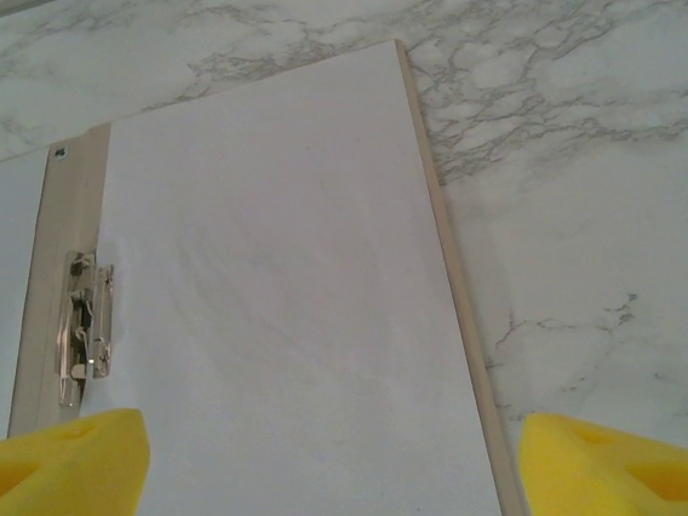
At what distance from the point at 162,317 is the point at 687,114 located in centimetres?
30.2

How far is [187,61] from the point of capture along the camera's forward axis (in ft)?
1.17

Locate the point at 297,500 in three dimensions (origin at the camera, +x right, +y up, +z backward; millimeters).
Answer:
(-22, -113, -221)

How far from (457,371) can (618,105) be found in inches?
6.54

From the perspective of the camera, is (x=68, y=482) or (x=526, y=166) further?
(x=526, y=166)

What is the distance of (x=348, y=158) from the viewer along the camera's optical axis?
11.25 inches

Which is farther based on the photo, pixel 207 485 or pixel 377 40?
pixel 377 40

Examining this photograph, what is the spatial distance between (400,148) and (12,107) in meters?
0.34

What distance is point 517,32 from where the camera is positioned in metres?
0.29

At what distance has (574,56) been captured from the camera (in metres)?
0.27

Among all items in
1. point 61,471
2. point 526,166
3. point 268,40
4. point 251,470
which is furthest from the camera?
point 268,40

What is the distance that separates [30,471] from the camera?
0.07 metres

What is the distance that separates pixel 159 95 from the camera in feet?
1.15

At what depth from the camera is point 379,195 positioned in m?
0.27

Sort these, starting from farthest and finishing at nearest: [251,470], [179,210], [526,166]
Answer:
1. [179,210]
2. [526,166]
3. [251,470]

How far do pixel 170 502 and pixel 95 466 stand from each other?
0.617 ft

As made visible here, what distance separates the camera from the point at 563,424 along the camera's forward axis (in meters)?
0.09

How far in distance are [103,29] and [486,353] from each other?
1.324ft

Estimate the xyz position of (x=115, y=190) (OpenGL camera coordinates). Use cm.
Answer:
(-15.8, 4.6, -32.3)

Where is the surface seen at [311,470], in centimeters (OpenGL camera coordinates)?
(-1.5, -10.0, -22.5)

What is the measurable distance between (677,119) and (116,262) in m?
0.33

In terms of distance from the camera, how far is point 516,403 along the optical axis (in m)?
0.21
